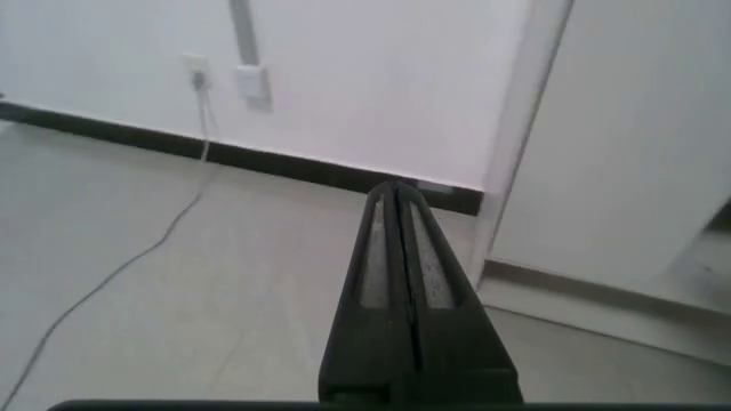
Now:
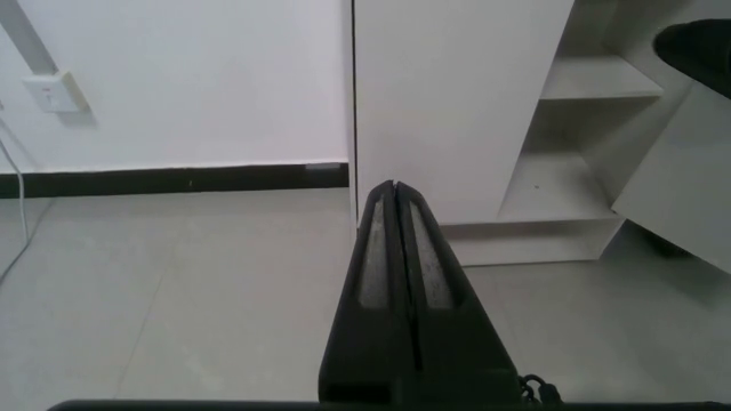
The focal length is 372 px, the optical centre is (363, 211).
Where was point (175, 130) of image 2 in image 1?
[334, 129]
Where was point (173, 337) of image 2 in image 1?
[292, 311]
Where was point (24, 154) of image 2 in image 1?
[214, 126]
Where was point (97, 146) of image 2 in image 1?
[268, 130]
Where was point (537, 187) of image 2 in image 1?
[703, 269]
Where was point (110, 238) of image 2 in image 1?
[258, 209]
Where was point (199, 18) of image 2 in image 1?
[385, 36]
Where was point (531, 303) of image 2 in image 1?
[665, 396]
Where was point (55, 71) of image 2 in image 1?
[257, 63]
